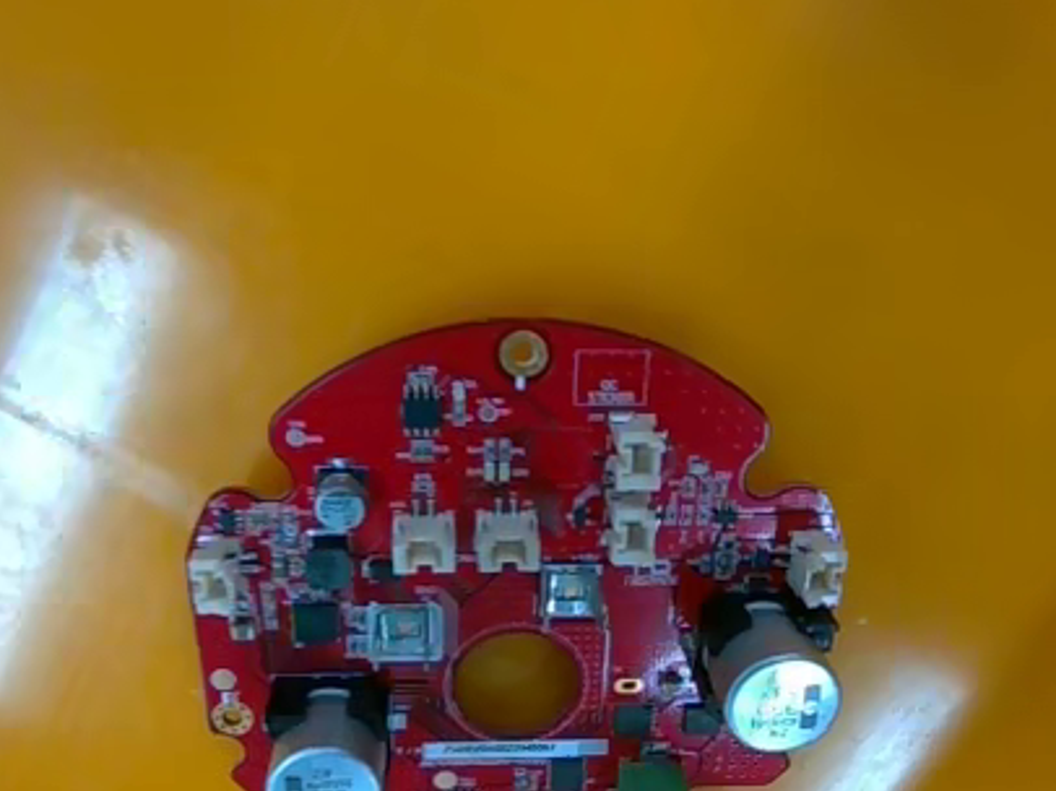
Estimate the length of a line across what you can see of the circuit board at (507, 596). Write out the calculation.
Physical size ≈ 9.0 cm
Endpoints: (196, 634), (841, 556)
Size in pixels = √((841 - 196)² + (634 - 556)²) = 650 px
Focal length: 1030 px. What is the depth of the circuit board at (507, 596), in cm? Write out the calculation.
Depth = focal length · physical size / size in pixels = 1030 · 9.0 / 650 = 14.3 cm
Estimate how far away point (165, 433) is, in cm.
14.8
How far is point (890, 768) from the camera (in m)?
0.168
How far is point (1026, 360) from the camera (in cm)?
14.9
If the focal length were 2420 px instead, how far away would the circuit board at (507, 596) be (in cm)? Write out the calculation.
Depth = focal length · physical size / size in pixels = 2420 · 9.0 / 650 = 33.5 cm
